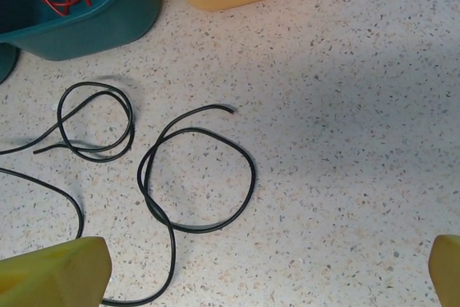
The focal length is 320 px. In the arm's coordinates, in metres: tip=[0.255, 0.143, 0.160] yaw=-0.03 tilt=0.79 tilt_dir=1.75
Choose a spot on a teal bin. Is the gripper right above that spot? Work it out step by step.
Teal bin: pixel (119, 16)
Going straight down, the gripper lands at: (310, 243)
Gap right in the picture ≈ -0.144 m
Gap up in the picture ≈ 0.181 m
Picture right, in the arm's axes = (cos(yaw), sin(yaw)) = (cos(-0.03), sin(-0.03)) = (1.000, -0.030)
Picture up, in the arm's axes = (-sin(yaw), cos(yaw)) = (0.030, 1.000)
Move = gap right × picture right + gap up × picture up = -0.144 × (1.000, -0.030) + 0.181 × (0.030, 1.000) = (-0.139, 0.185) m
Target = tip + move = (0.255, 0.143) + (-0.139, 0.185) = (0.116, 0.328) m
Length of the move = √((-0.139)² + 0.185²) = 0.231 m
Lined up (within 0.02 m)? 0.231 ≥ 0.02, so no
